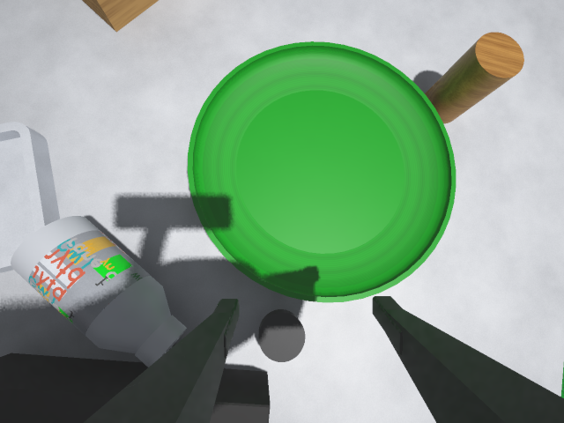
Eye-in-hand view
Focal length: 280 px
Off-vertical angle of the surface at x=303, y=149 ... 90 degrees
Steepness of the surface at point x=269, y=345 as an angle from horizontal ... 0 degrees
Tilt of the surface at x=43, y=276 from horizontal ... 18 degrees
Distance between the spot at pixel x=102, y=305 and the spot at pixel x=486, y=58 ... 290mm
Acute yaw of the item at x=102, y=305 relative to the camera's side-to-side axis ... 40 degrees
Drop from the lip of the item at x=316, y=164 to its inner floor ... 15mm
